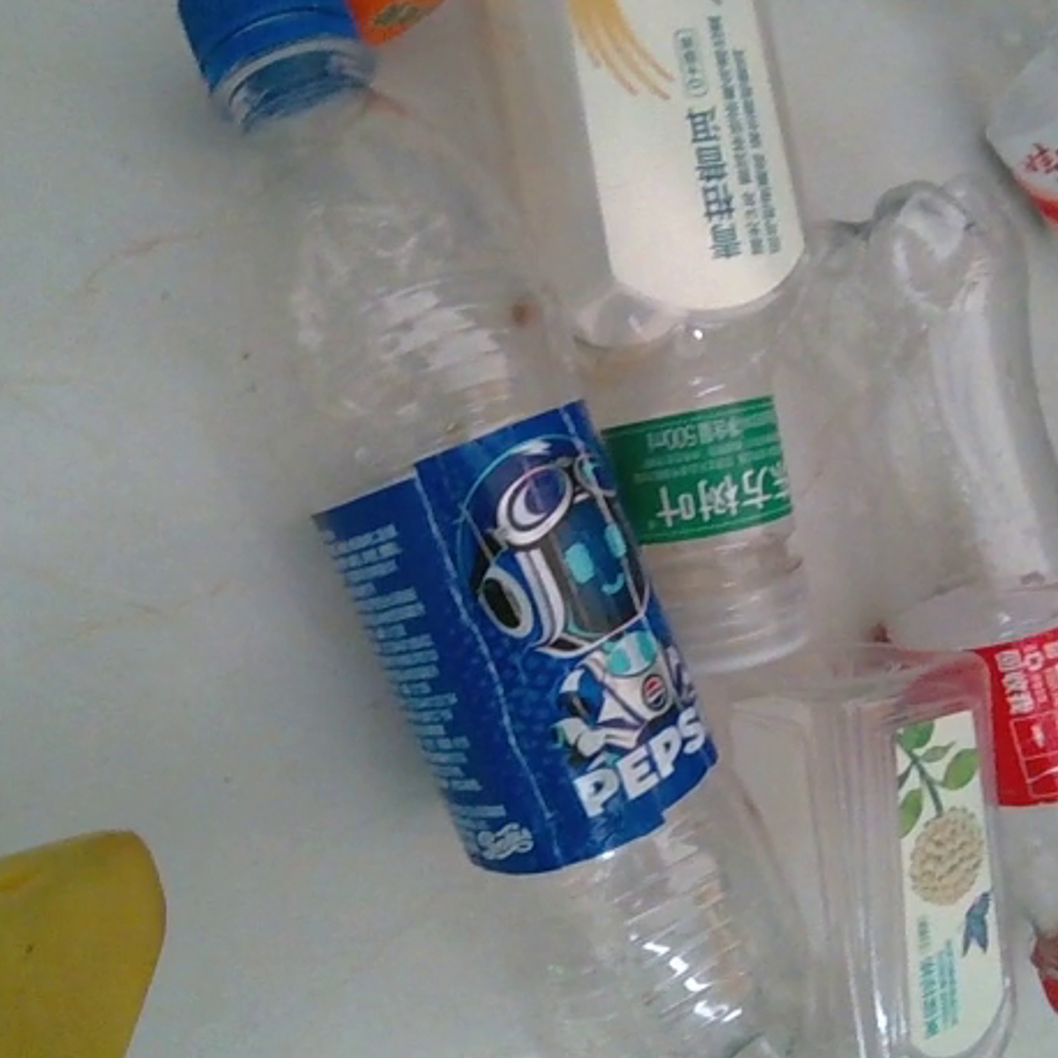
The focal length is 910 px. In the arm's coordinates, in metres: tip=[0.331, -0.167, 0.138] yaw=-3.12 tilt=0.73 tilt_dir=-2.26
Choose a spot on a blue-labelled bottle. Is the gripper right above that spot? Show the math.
Blue-labelled bottle: pixel (474, 530)
Spot straight below the gripper: (335, 741)
Error right in the image ≈ 0.009 m
Error up in the image ≈ 0.042 m
Image right, in the arm's axes = (cos(yaw), sin(yaw)) = (cos(-3.12), sin(-3.12)) = (-1.000, -0.022)
Image up, in the arm's axes = (-sin(yaw), cos(yaw)) = (0.022, -1.000)
Move = error right × image right + error up × image up = 0.009 × (-1.000, -0.022) + 0.042 × (0.022, -1.000) = (-0.008, -0.042) m
Target = tip + move = (0.331, -0.167) + (-0.008, -0.042) = (0.323, -0.209) m
Distance to move = √((-0.008)² + (-0.042)²) = 0.043 m
Lined up (within 0.02 m)? 0.043 ≥ 0.02, so no
